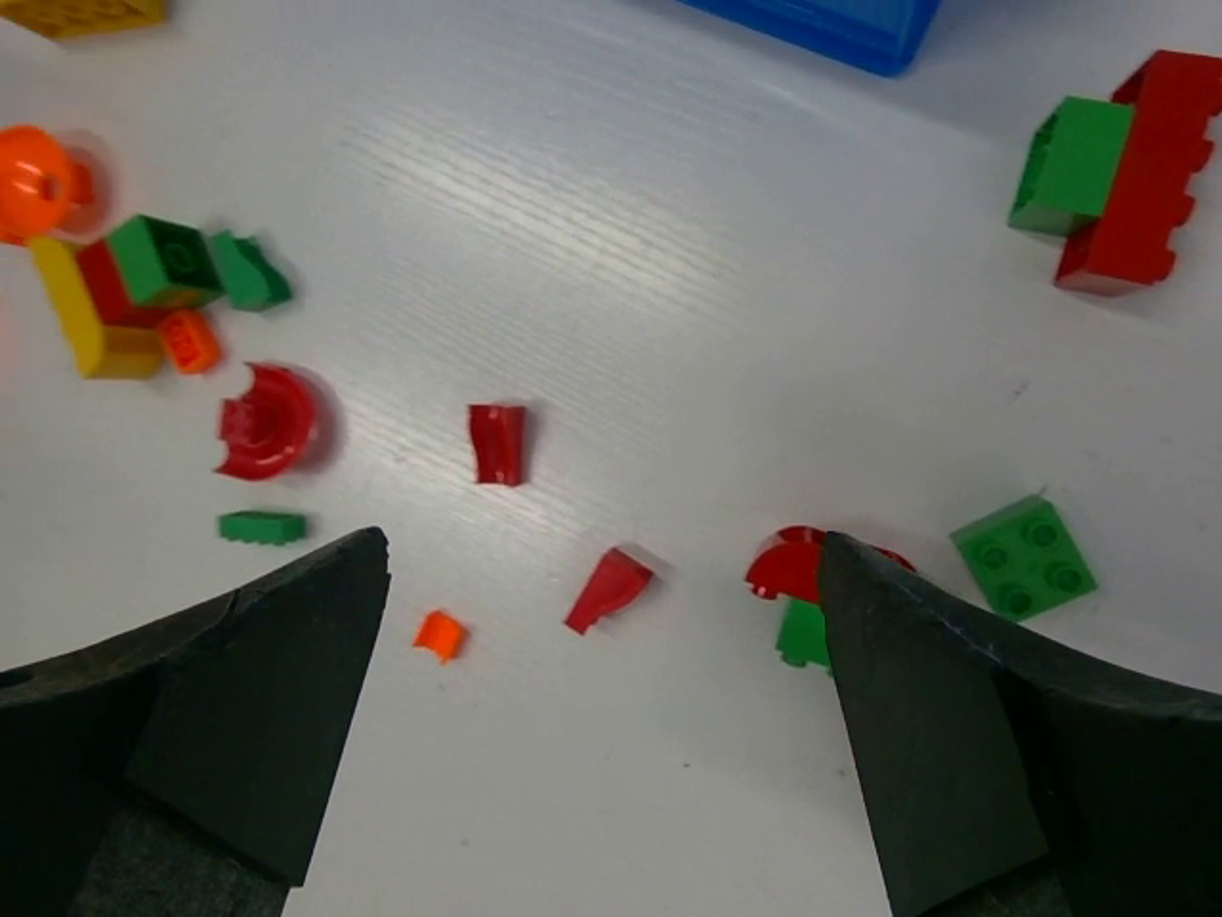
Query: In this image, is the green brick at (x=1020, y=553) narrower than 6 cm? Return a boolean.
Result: true
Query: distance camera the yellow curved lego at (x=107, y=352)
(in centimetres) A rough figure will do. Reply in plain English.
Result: Roughly 31 cm from the viewpoint.
